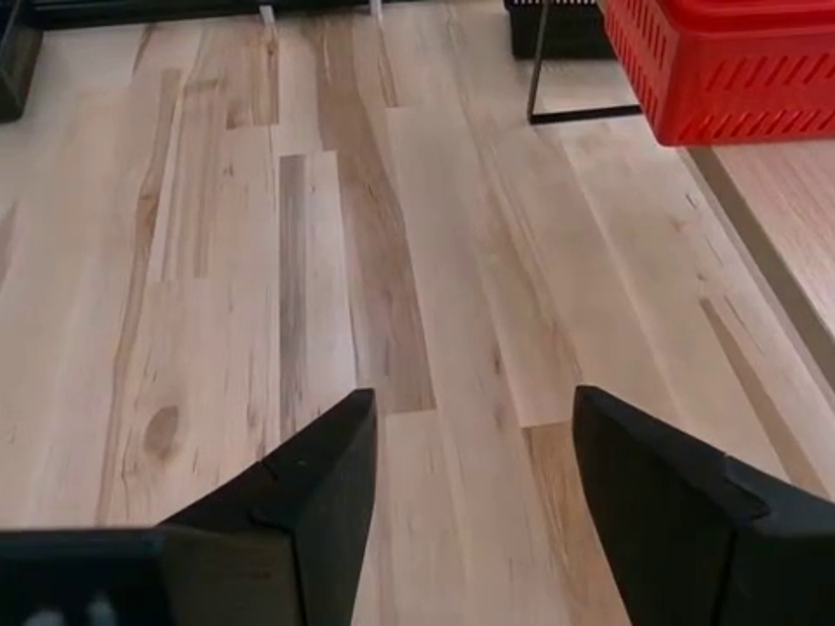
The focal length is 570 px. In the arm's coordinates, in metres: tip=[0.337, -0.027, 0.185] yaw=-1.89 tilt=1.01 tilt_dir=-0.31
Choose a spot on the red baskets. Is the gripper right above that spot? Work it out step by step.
Red baskets: at (781, 70)
Where the gripper would land: (453, 607)
Error right in the image ≈ 0.112 m
Error up in the image ≈ 0.136 m
Image right, in the arm's axes = (cos(yaw), sin(yaw)) = (cos(-1.89), sin(-1.89)) = (-0.314, -0.949)
Image up, in the arm's axes = (-sin(yaw), cos(yaw)) = (0.949, -0.314)
Move = error right × image right + error up × image up = 0.112 × (-0.314, -0.949) + 0.136 × (0.949, -0.314) = (0.094, -0.149) m
Target = tip + move = (0.337, -0.027) + (0.094, -0.149) = (0.431, -0.176) m
Distance to move = √(0.094² + (-0.149)²) = 0.176 m
Lined up (within 0.02 m)? 0.176 ≥ 0.02, so no
